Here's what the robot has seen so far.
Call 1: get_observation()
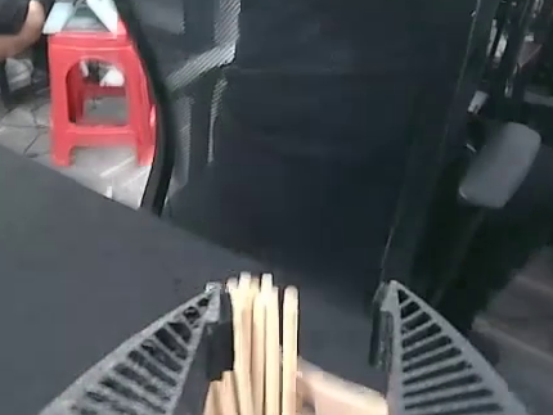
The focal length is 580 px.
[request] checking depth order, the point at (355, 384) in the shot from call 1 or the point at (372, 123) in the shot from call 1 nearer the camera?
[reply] The point at (355, 384) in the shot from call 1
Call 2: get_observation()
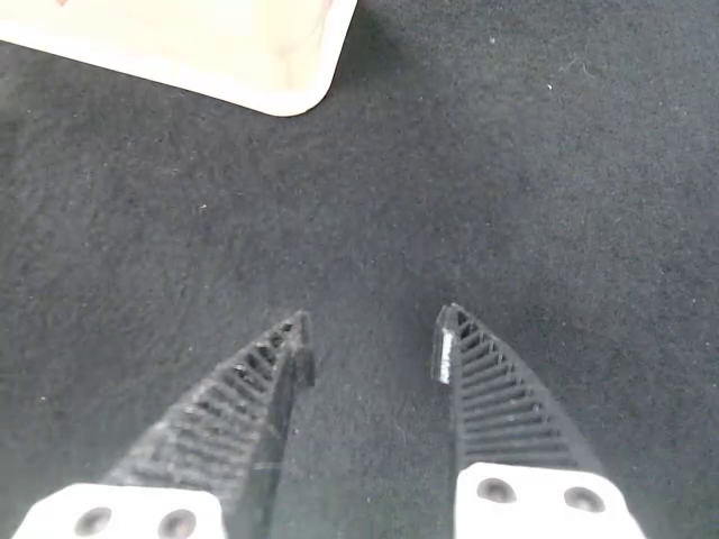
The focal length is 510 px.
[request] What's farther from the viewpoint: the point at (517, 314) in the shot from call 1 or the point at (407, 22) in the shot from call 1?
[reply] The point at (517, 314) in the shot from call 1
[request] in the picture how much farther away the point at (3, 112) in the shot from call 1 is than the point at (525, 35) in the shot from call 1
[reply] Around 0.673 m
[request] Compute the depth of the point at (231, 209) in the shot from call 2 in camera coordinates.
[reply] Around 0.190 m
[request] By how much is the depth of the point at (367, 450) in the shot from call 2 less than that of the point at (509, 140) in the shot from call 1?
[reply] 0.654 m
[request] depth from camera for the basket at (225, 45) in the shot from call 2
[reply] Around 0.197 m
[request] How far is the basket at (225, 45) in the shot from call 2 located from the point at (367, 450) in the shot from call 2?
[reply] Around 0.160 m
